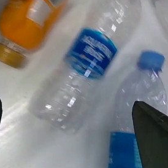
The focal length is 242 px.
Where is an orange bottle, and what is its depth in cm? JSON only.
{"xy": [29, 13], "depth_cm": 27.1}
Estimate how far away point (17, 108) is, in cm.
31.1
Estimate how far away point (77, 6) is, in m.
0.343
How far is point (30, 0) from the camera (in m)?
0.269
